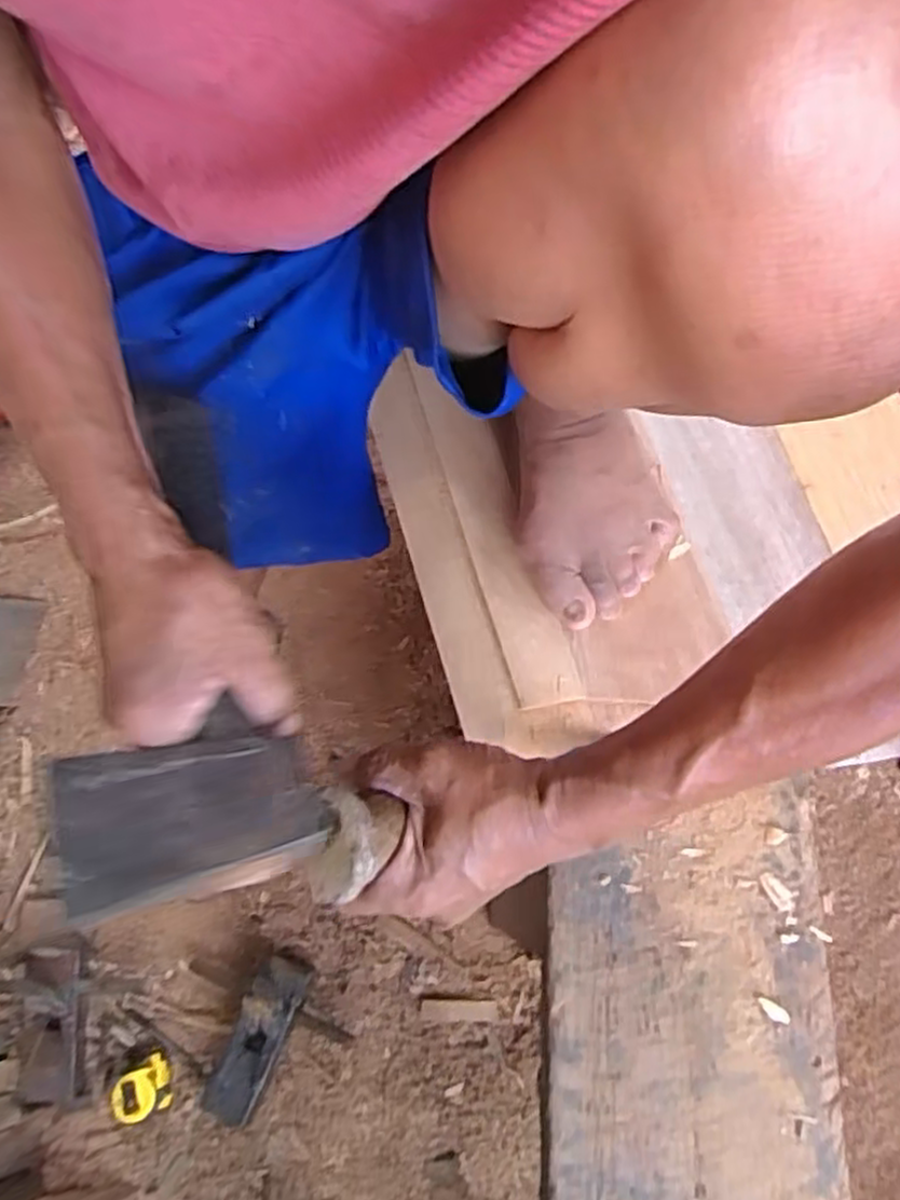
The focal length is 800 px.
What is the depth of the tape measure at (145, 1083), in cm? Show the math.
Edges: (143, 1055), (142, 1122)
True size: about 8.2 cm
Apparent size = sqrt((143 - 142)^2 + (1122 - 1055)^2) = 67 px
Depth = focal length * true size / apparent size = 800 * 8.2 / 67 = 97.9 cm
